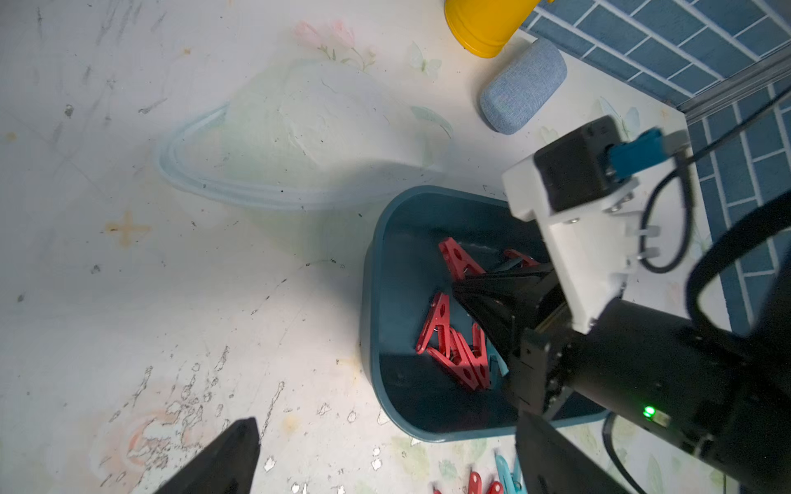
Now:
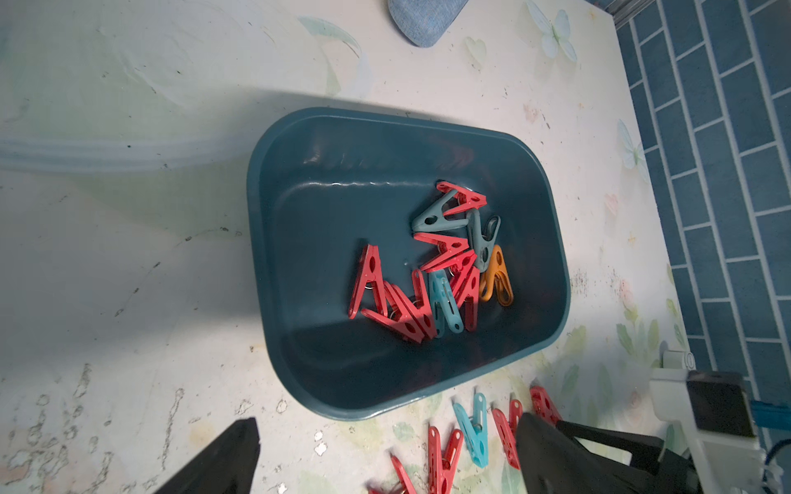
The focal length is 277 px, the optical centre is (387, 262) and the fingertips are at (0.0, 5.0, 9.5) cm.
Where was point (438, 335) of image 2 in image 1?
[490, 386]
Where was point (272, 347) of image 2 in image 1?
[374, 359]
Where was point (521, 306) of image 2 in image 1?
[570, 382]
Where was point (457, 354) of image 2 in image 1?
[505, 408]
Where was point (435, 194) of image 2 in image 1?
[501, 259]
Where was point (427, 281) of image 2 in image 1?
[486, 335]
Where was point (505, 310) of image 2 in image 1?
[553, 379]
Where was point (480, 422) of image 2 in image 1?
[519, 481]
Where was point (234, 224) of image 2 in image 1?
[340, 258]
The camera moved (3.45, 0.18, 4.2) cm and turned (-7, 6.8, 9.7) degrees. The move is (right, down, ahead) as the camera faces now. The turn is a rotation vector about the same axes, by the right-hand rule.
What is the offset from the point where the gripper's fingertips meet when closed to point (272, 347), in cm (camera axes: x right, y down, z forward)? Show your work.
Same point in image 1: (374, 359)
Lens distortion: small
With the camera's turn undone = (374, 359) rotated by (7, -6.8, -9.7) degrees = (355, 327)
Parallax in x = 355 - 272 = 83 px
Pixels from centre = 355 - 387 = -32 px
Depth = (focal length · move right - pixels from centre · move ahead) / parallax = (277 · 3.45 - (-32) · 4.2) / 83 = (955.65 - (-134.4)) / 83 = 1090.05 / 83 = 13.1 cm
Right of the camera ≈ -5.4 cm
Down from the camera ≈ 3.7 cm
Offset = (right, down, depth) - fingertips = (-5.4, 3.7, 13.1) - (0.0, 5.0, 9.5) = (-5.4, -1.3, 3.6) cm
Between the fingers? no
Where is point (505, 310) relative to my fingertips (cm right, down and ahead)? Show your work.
Same point in image 1: (553, 379)
Lens distortion: small
With the camera's turn undone = (553, 379) rotated by (7, -6.8, -9.7) degrees = (519, 311)
Parallax in x = 519 - 505 = 14 px
Pixels from centre = 519 - 387 = 132 px
Depth = (focal length · move right - pixels from centre · move ahead) / parallax = (277 · 3.45 - 132 · 4.2) / 14 = (955.65 - 554.4) / 14 = 401.25 / 14 = 28.7 cm
Right of the camera ≈ 12.3 cm
Down from the camera ≈ 4.7 cm
Offset = (right, down, depth) - fingertips = (12.3, 4.7, 28.7) - (0.0, 5.0, 9.5) = (12.3, -0.3, 19.2) cm
Between the fingers? no
